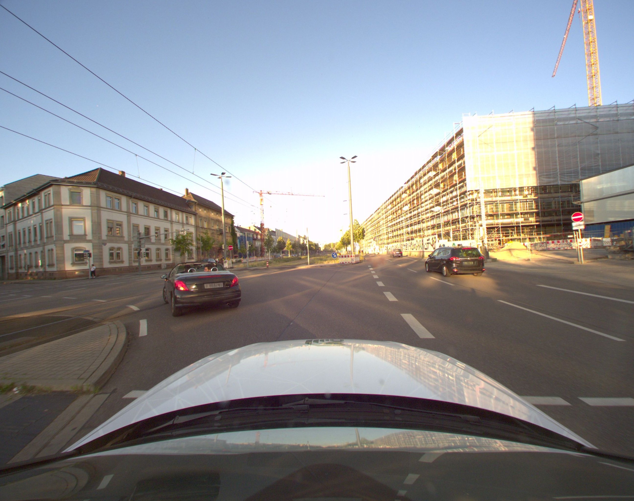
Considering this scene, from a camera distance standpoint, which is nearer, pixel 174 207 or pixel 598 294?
pixel 598 294

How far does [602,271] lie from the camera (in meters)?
11.7

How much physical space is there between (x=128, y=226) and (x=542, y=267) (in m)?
49.2

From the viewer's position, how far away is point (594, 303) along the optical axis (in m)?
6.17

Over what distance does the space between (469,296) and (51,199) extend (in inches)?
1824

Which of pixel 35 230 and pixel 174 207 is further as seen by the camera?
pixel 174 207

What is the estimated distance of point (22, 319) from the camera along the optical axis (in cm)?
677

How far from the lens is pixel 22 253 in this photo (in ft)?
123

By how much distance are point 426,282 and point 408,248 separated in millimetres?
41826

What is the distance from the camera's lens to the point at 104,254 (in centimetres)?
3276

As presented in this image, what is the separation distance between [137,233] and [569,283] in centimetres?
4322

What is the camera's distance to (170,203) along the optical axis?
48.5m

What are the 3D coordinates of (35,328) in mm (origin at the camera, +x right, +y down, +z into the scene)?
(-6775, 1847, 5620)

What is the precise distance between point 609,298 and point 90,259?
4581cm

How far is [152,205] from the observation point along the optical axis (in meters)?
42.4

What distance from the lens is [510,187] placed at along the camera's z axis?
1485 inches

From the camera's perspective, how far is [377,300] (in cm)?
714

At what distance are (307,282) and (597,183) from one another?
125 ft

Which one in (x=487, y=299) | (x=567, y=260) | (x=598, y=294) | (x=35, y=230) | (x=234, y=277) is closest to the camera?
(x=234, y=277)

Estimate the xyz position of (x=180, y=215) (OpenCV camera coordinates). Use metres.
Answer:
(-29.86, -7.10, 50.22)

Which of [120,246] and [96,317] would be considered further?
[120,246]

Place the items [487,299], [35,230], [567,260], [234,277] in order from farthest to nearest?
[35,230]
[567,260]
[487,299]
[234,277]

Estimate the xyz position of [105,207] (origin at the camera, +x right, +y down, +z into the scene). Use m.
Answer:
(-30.18, -5.79, 33.13)
